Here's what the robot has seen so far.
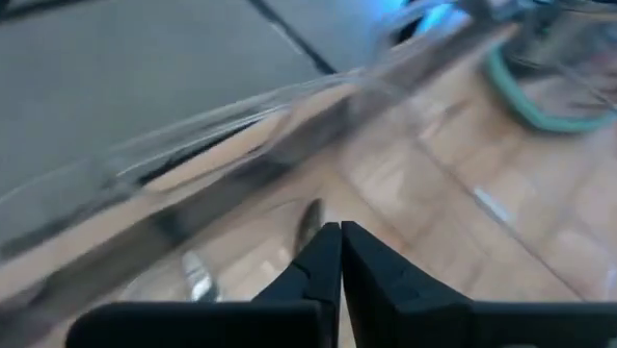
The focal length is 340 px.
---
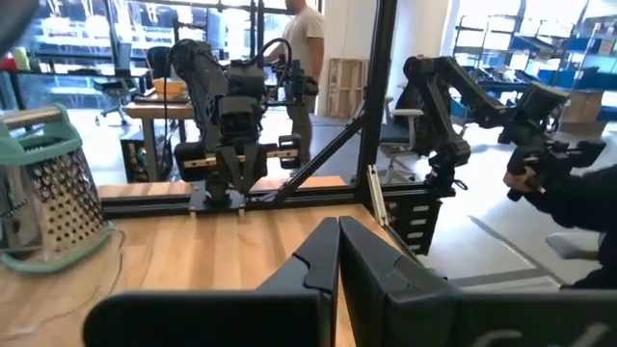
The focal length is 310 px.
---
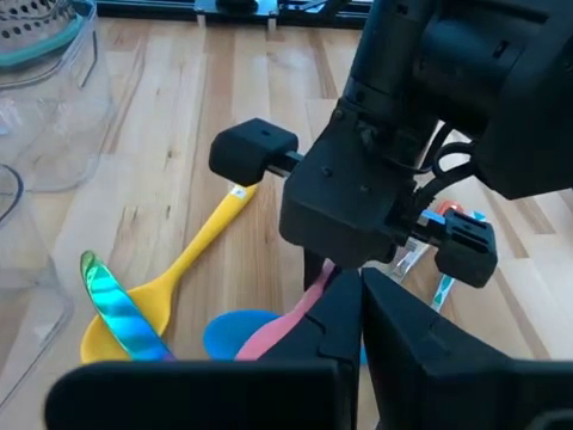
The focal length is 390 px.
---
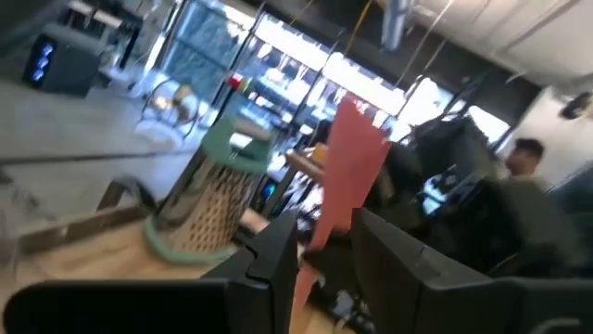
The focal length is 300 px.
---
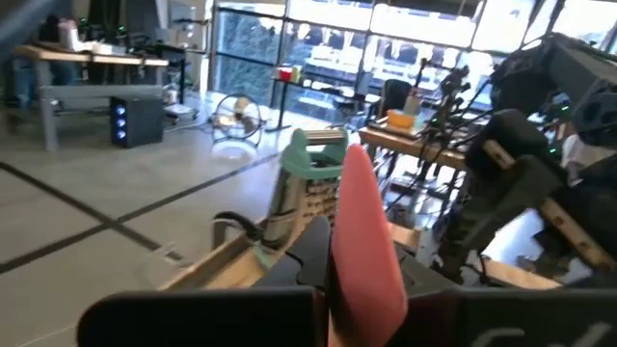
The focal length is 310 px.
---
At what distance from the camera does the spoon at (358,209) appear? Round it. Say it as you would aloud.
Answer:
Seven centimetres.
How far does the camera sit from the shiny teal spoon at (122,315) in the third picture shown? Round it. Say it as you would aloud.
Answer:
Twenty-six centimetres.
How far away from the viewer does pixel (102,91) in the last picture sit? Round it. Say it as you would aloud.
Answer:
Two hundred eighty-seven centimetres.
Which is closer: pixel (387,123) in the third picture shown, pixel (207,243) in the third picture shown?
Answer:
Pixel (387,123) in the third picture shown.
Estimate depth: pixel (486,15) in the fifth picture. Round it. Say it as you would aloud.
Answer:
Three hundred fifty-six centimetres.
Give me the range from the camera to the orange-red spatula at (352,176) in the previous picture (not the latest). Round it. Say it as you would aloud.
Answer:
Thirteen centimetres.
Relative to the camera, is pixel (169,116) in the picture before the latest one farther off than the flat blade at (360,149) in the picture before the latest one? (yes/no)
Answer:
Yes.
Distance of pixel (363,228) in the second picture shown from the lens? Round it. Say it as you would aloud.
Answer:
Nine centimetres.
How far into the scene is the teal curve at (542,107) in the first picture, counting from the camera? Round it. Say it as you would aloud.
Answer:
Thirty-one centimetres.
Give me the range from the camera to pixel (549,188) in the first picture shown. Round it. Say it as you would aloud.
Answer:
Thirty centimetres.
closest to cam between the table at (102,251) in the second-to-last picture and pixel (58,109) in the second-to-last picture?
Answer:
The table at (102,251) in the second-to-last picture.
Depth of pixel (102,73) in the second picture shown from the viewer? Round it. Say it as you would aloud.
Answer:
Three hundred forty-five centimetres.
